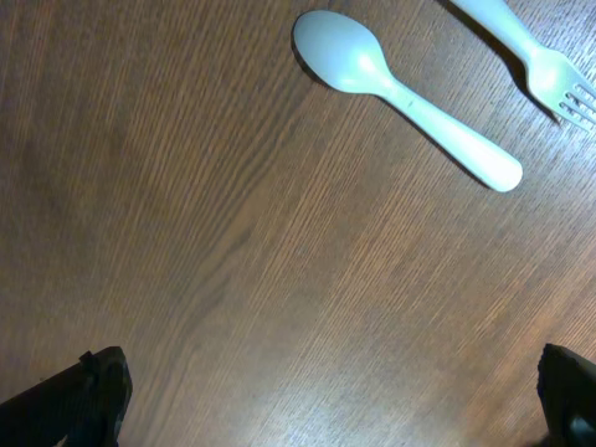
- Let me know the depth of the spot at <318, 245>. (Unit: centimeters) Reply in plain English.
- The depth of the spot at <318, 245> is 26.3 cm.
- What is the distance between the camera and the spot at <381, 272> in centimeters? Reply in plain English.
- The estimated depth of the spot at <381, 272> from the camera is 27.1 cm.
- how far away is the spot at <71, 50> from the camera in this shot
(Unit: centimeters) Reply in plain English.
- The spot at <71, 50> sits 21.7 cm from the camera.
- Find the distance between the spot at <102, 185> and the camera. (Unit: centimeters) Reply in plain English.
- Looking through the camera, the spot at <102, 185> is about 24.6 cm away.
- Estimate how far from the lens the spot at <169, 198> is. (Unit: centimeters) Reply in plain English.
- The spot at <169, 198> sits 25.0 cm from the camera.
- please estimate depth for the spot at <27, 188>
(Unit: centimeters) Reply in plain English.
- From the viewpoint of this photo, the spot at <27, 188> is 24.7 cm away.
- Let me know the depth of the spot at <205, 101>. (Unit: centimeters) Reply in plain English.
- The spot at <205, 101> lies at roughly 22.7 cm from the camera.
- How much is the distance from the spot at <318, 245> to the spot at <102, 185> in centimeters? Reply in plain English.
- The spot at <318, 245> and the spot at <102, 185> are 13.6 cm apart.
